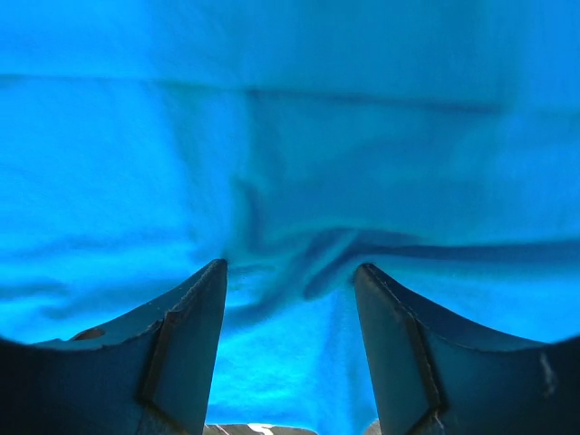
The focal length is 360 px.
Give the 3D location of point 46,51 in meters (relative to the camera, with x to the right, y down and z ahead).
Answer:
(-0.087, -0.060, 0.124)

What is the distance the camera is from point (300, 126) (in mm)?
133

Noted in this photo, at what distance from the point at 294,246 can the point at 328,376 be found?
0.253 feet

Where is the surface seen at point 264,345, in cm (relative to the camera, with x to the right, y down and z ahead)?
(-1.5, 6.3, 17.8)

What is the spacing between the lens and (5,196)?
147 mm

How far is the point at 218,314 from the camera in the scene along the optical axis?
0.436ft

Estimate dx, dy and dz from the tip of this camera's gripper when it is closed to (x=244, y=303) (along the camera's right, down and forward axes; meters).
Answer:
(-0.022, 0.019, 0.019)

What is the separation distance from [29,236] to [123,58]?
3.57 inches

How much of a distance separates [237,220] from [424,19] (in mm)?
99

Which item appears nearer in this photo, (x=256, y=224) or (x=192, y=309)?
(x=192, y=309)

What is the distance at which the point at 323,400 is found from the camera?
0.613ft

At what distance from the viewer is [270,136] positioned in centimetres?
13.5

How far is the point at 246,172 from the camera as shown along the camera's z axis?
14.1 centimetres

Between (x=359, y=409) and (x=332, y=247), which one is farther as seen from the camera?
(x=359, y=409)

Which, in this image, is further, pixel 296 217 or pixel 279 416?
pixel 279 416

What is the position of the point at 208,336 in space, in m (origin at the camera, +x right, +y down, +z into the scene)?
(-0.028, 0.038, 0.117)

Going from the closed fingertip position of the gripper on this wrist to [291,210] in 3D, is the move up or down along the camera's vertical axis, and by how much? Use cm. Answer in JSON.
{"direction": "up", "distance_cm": 2.4}

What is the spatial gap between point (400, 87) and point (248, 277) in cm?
10.0

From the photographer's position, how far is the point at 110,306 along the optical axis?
0.553 ft

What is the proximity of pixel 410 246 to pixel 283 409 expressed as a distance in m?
0.12

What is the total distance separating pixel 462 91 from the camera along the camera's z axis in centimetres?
12.1

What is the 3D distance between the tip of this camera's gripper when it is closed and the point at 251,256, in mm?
19

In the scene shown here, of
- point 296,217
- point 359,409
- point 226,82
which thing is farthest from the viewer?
point 359,409

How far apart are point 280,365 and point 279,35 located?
5.97 inches

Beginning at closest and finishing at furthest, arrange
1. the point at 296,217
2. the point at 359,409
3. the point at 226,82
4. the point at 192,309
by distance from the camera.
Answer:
1. the point at 192,309
2. the point at 226,82
3. the point at 296,217
4. the point at 359,409

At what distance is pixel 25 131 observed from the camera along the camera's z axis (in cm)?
13.8

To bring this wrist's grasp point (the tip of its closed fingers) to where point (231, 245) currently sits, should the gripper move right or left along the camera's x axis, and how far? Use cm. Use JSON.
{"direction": "left", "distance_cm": 2.5}
